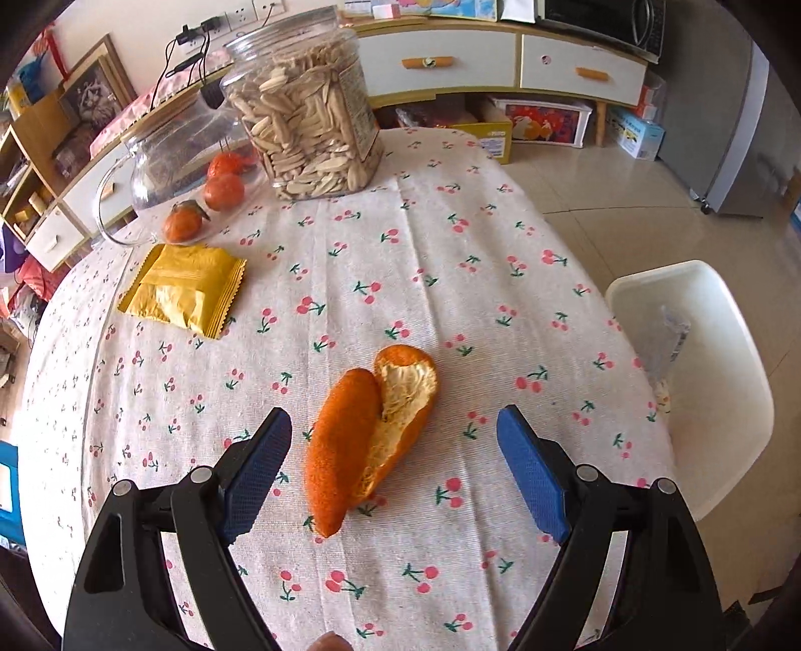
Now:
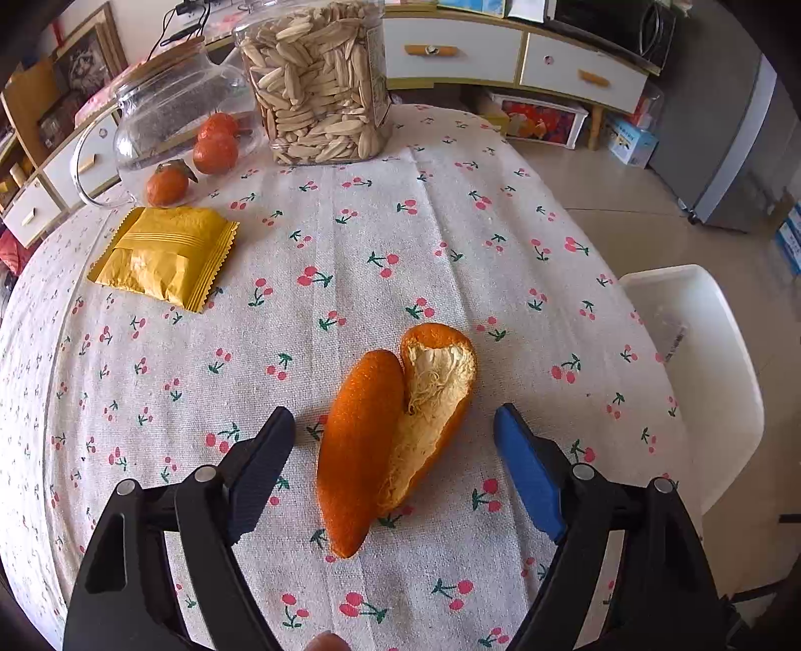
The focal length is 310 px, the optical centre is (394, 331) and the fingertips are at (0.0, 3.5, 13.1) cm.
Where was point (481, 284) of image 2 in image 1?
[452, 304]
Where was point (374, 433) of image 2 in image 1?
[350, 437]
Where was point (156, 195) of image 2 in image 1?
[173, 233]
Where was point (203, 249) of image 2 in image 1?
[217, 284]
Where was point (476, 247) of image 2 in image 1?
[450, 270]
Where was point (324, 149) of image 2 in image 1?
[317, 185]
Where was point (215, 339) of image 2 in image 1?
[230, 361]
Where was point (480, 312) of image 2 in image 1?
[450, 330]
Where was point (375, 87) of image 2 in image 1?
[356, 124]
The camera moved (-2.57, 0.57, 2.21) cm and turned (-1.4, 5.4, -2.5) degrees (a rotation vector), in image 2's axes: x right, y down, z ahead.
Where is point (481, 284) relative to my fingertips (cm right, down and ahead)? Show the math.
Same point in image 1: (452, 304)
Lens distortion: small
Corrected for the turn = (452, 304) rotated by (1.4, -5.4, 2.5) degrees = (424, 299)
Shift in x = 424 - 481 = -57 px
Pixels from centre = 424 - 394 = 30 px
Depth = (focal length · move right - pixels from centre · move ahead) / shift = (310 · (-2.57) - 30 · 2.21) / (-57) = (-796.7 - 66.3) / (-57) = -863 / (-57) = 15.1 cm
Right of the camera ≈ 4.4 cm
Down from the camera ≈ -2.4 cm
From the fingertips = (right, down, depth) - fingertips = (4.4, -2.4, 15.1) - (0.0, 3.5, 13.1) = (4.4, -5.9, 2.0) cm
Between the fingers? no
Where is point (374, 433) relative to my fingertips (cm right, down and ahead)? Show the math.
Same point in image 1: (350, 437)
Lens distortion: small
Corrected for the turn = (350, 437) rotated by (1.4, -5.4, 2.5) degrees = (316, 428)
Shift in x = 316 - 374 = -58 px
Pixels from centre = 316 - 394 = -78 px
Depth = (focal length · move right - pixels from centre · move ahead) / shift = (310 · (-2.57) - (-78) · 2.21) / (-58) = (-796.7 - (-172.38)) / (-58) = -624.32 / (-58) = 10.8 cm
Right of the camera = (x - centre x) · depth / focal length = (374 - 394) · 10.8 / 310 = -0.7 cm
Down from the camera = (y - centre y) · depth / focal length = (433 - 331) · 10.8 / 310 = 3.6 cm
From the fingertips = (right, down, depth) - fingertips = (-0.7, 3.6, 10.8) - (0.0, 3.5, 13.1) = (-0.7, 0.1, -2.3) cm
Between the fingers? yes
